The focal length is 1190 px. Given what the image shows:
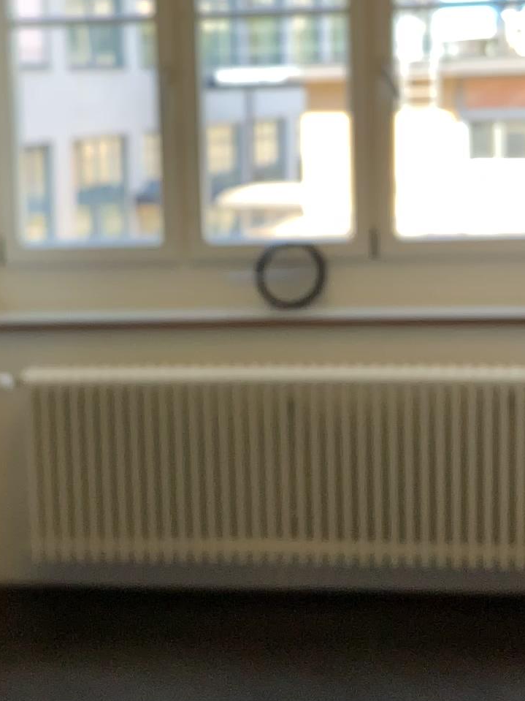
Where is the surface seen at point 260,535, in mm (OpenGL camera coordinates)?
(-9, -565, -3768)

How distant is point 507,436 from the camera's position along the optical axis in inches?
146

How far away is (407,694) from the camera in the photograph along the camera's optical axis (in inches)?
128

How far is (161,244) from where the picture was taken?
389 cm

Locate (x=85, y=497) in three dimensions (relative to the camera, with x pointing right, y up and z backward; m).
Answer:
(-0.55, -0.45, -3.76)

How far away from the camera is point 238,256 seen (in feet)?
12.8

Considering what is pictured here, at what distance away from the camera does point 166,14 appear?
12.1 ft

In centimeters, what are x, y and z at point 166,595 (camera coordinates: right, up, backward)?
(-30, -76, -384)

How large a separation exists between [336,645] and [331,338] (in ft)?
2.97

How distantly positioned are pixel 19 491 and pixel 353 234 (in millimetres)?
1335

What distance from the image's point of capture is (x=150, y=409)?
367cm

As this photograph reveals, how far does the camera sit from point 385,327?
3.75 metres

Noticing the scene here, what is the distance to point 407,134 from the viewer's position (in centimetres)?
377

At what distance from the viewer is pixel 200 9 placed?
145 inches
